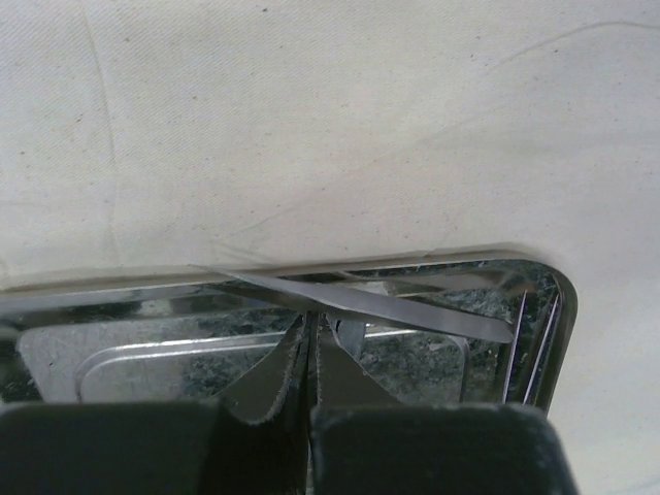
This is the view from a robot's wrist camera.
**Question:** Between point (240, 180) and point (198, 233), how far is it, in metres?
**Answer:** 0.025 m

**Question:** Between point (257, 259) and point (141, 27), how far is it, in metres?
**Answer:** 0.081 m

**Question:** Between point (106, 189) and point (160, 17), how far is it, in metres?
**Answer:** 0.057 m

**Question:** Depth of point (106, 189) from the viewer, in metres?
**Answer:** 0.133 m

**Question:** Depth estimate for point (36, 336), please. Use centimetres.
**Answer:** 15.4 cm

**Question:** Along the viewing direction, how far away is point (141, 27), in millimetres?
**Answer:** 112 mm

